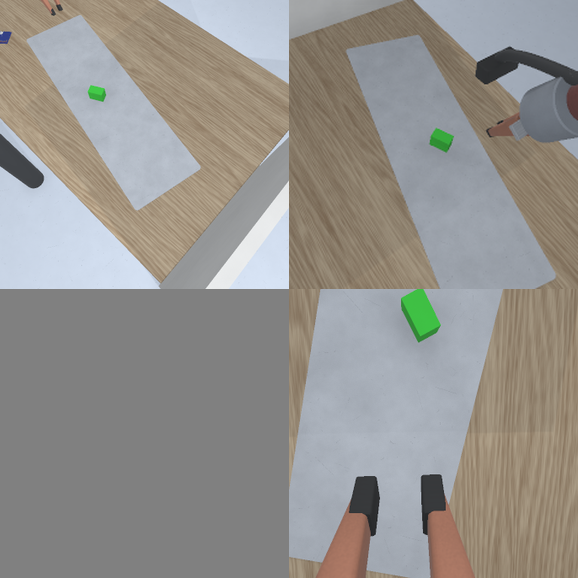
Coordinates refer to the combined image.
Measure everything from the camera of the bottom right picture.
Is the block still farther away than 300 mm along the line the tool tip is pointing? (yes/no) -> No.
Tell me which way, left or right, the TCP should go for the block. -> Right.
